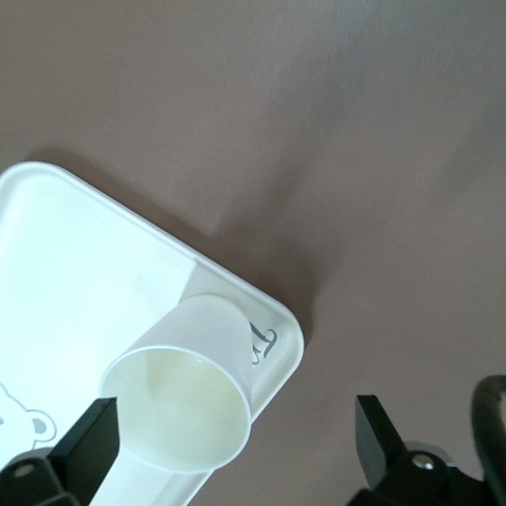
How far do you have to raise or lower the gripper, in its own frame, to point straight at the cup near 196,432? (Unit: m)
down 0.04
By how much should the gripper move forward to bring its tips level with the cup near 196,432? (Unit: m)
0.05
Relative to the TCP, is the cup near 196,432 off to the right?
No
